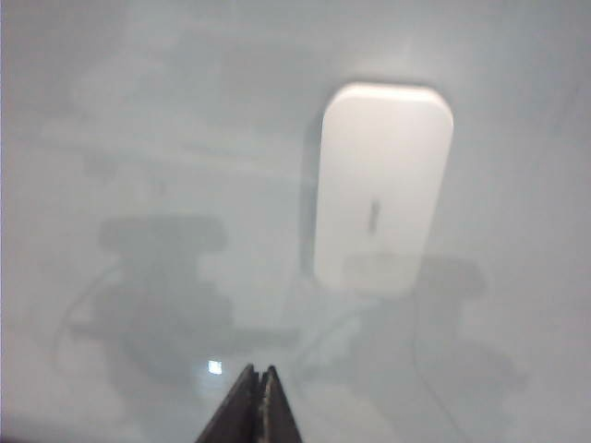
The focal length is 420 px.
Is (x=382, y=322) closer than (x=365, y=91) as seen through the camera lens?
No

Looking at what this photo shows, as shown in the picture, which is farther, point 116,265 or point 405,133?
point 116,265

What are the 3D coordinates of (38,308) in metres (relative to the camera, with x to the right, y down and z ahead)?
(-0.201, 0.068, 0.323)

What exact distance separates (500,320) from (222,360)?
205mm

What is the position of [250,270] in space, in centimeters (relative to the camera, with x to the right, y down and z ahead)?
(-3.3, 3.3, 27.3)

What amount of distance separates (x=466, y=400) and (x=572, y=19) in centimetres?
26.9

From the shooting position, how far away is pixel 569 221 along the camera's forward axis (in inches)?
8.76

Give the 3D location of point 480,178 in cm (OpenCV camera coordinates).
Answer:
(9.2, -2.1, 21.5)

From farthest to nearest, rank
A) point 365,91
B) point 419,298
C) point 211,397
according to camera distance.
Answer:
1. point 211,397
2. point 419,298
3. point 365,91

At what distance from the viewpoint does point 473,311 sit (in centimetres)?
26.9

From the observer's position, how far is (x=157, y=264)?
0.917 ft

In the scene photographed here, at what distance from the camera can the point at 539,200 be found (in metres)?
0.218

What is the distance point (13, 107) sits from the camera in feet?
0.734

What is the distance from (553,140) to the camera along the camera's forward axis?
20.0 cm

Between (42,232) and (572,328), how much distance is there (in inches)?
13.63

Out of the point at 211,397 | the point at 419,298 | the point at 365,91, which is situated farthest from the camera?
the point at 211,397

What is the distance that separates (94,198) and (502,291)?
253 millimetres

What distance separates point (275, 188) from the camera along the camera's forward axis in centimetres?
23.4

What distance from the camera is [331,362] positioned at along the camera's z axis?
0.317 metres

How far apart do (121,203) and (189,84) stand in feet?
0.299

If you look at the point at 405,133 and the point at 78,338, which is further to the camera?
the point at 78,338

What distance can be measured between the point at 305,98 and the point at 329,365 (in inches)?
8.14

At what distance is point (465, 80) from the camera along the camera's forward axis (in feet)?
0.620
